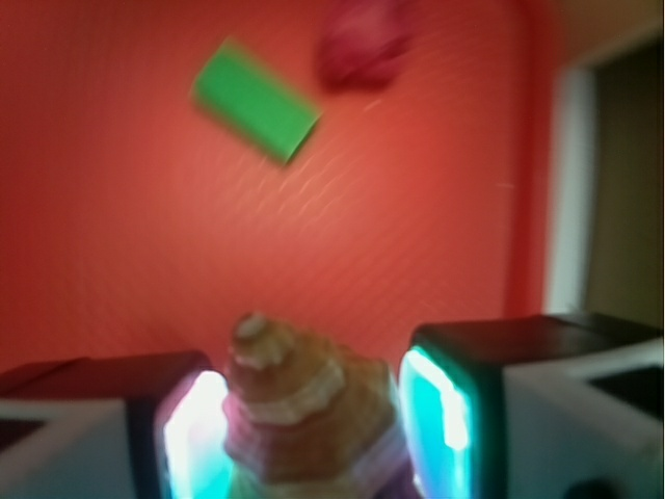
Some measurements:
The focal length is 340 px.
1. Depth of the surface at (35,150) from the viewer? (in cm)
Around 17.3 centimetres.
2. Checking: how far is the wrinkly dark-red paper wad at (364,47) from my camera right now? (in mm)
Roughly 157 millimetres from the viewpoint.
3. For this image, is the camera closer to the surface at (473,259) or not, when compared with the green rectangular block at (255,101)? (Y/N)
N.
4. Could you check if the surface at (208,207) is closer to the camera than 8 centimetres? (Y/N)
N.
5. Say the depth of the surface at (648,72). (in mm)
About 157 millimetres from the camera.
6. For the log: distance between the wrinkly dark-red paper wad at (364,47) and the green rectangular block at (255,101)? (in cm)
Around 5.8 centimetres, point to point.
